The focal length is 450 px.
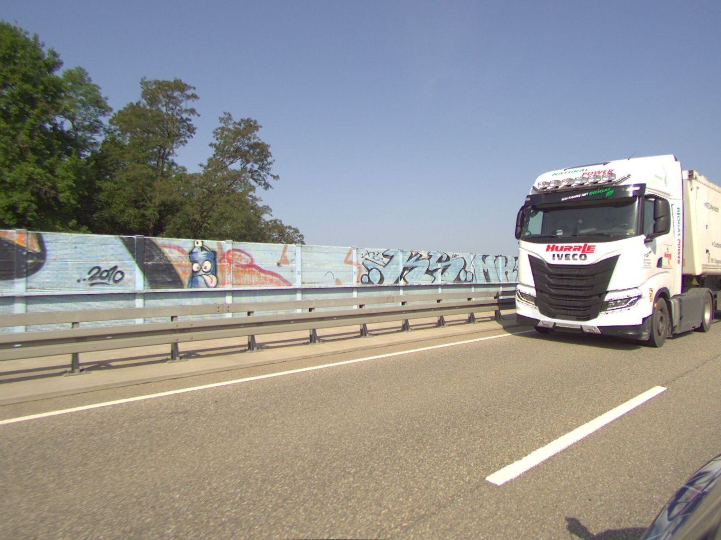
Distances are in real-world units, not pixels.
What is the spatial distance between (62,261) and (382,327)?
22.3 feet

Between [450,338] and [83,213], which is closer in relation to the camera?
[450,338]

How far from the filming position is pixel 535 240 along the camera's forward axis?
10.1 m

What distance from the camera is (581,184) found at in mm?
9595

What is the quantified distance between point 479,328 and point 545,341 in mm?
1716

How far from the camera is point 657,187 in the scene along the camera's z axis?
916 cm

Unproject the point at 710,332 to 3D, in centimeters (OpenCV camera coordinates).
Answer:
(850, 147, 1138)

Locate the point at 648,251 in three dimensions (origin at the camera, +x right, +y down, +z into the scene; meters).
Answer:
(5.38, -0.33, 8.68)

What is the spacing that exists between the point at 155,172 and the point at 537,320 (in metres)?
31.2

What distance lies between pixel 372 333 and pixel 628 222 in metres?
5.86

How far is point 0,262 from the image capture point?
739cm

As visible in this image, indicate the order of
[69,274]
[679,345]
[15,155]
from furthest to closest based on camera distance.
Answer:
1. [15,155]
2. [679,345]
3. [69,274]

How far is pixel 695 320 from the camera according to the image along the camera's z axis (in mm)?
10788

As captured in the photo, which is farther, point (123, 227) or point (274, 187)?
point (274, 187)

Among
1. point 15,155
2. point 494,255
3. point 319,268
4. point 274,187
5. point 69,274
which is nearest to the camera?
point 69,274

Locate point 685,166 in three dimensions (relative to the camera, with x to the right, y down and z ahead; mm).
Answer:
(7034, -2157, 10067)

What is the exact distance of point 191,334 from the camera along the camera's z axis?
656 centimetres

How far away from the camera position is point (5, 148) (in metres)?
21.7

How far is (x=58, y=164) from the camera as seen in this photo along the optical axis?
24330 millimetres

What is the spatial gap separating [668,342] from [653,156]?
12.3 ft

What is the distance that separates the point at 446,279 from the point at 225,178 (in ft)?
61.9

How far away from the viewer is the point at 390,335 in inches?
376

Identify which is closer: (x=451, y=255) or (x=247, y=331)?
(x=247, y=331)
